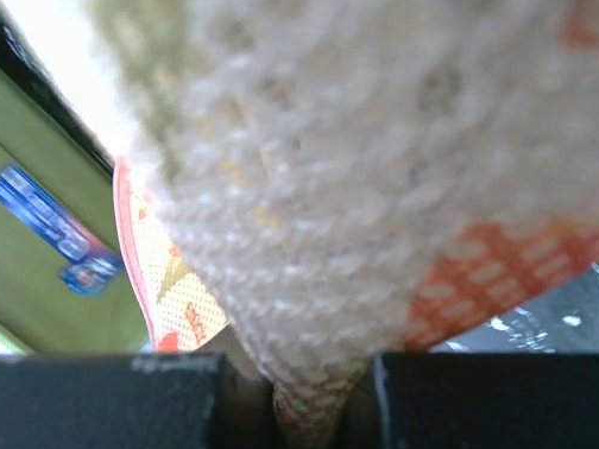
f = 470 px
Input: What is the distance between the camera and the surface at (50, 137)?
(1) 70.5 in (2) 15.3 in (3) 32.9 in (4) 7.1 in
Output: 2
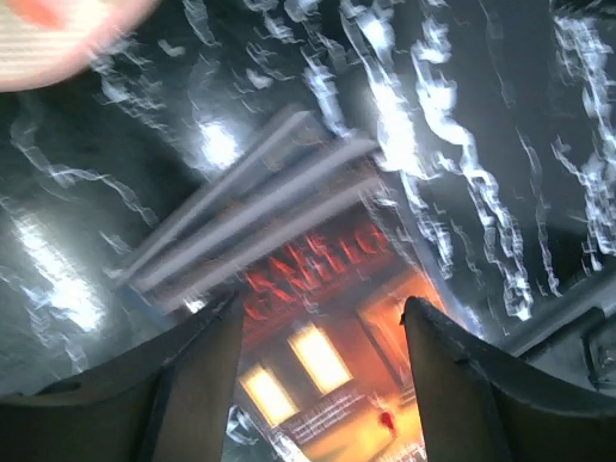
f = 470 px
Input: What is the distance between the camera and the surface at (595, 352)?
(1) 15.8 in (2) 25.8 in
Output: 1
